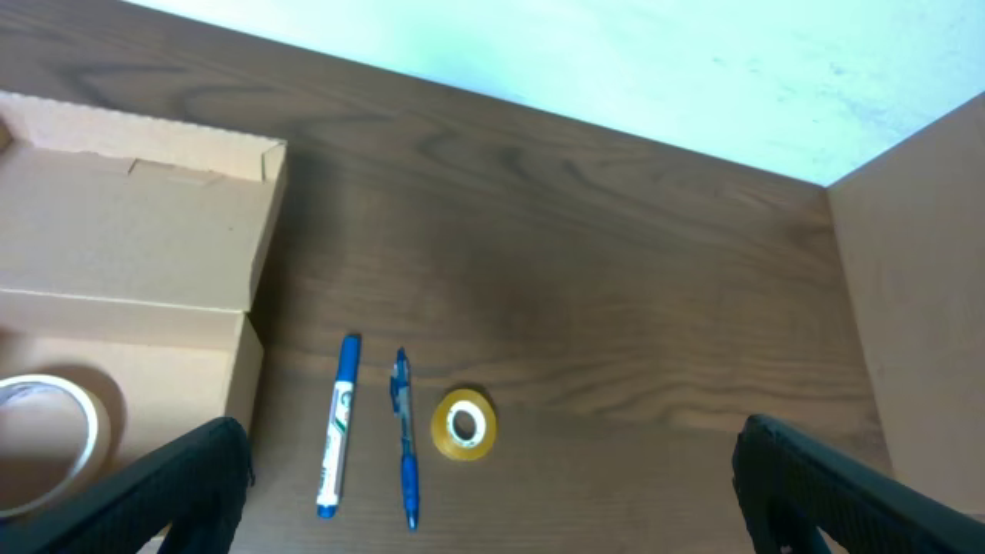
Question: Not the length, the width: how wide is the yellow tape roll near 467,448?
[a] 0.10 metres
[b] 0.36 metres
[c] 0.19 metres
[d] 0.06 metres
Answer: d

